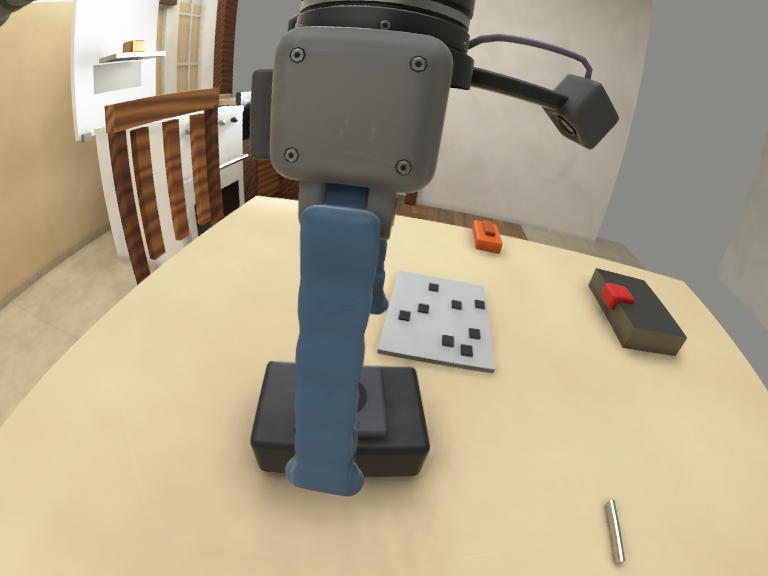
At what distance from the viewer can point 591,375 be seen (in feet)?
1.111

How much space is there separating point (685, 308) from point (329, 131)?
29.18 inches

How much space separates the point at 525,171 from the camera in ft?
8.903

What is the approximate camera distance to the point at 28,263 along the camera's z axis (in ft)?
4.547

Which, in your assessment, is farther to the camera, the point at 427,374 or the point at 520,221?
the point at 520,221

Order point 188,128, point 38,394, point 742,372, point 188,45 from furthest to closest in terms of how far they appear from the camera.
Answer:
point 188,45
point 188,128
point 742,372
point 38,394

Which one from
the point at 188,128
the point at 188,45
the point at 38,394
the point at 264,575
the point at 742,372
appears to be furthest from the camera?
the point at 188,45

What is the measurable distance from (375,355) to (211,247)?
1.049 feet

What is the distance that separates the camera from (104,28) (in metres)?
1.184

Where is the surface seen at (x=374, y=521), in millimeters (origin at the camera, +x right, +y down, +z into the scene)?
(-6, 159, 200)

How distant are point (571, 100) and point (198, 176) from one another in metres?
1.143

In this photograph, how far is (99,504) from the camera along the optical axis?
0.519 ft

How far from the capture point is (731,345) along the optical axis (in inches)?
16.15

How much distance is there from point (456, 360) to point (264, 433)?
0.202 m

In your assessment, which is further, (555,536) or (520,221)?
(520,221)

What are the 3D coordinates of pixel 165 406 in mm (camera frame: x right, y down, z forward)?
(-190, 103, 248)

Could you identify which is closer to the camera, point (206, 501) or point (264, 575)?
point (264, 575)

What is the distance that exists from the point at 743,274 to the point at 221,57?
5957 mm

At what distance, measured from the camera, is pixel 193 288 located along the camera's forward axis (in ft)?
1.290

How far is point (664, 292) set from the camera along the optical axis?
1.782ft

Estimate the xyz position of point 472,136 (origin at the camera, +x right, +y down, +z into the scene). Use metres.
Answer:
(0.738, -1.263, 2.644)

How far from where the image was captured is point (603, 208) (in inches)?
107.30

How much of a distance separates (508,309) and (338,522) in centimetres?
33.2
